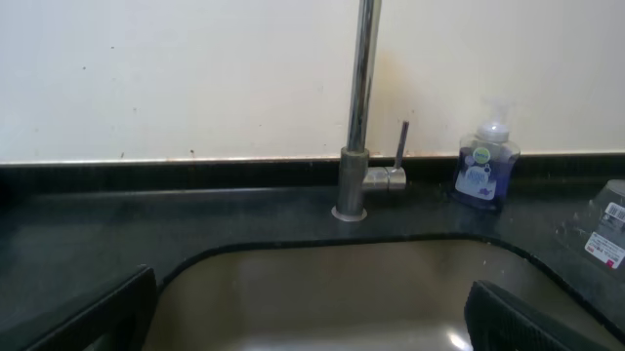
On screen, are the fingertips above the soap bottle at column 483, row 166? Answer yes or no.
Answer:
No.
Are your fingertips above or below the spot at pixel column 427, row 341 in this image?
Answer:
Above.
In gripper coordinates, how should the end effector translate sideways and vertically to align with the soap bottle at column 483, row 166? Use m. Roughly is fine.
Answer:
right: 0.24, then down: 0.12
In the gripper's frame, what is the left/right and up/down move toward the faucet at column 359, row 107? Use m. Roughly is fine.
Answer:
right: 0.05, then down: 0.03
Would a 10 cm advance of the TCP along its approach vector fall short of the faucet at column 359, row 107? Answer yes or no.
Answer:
Yes.
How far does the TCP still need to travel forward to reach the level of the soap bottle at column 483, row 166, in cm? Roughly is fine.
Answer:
34
